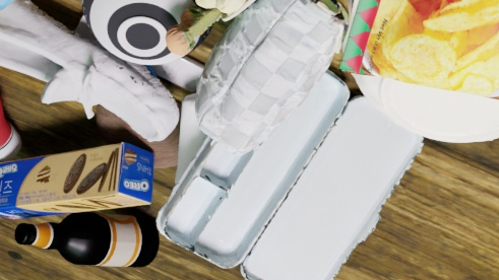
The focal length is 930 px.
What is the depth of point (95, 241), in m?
1.022
